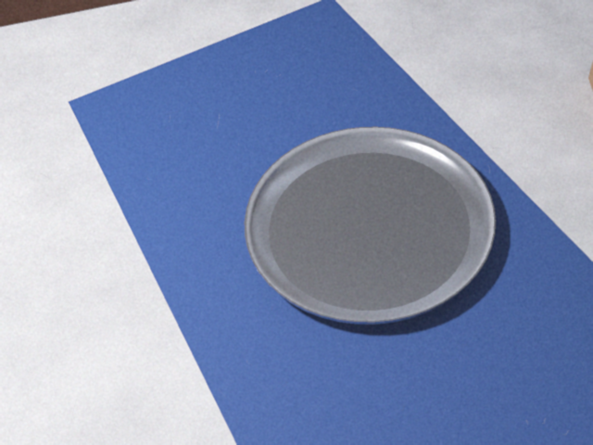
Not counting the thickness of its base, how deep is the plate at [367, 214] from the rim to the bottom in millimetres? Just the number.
12
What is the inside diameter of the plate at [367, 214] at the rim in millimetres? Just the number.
177
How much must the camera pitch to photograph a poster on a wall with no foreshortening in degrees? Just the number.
51
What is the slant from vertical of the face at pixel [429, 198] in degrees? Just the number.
90
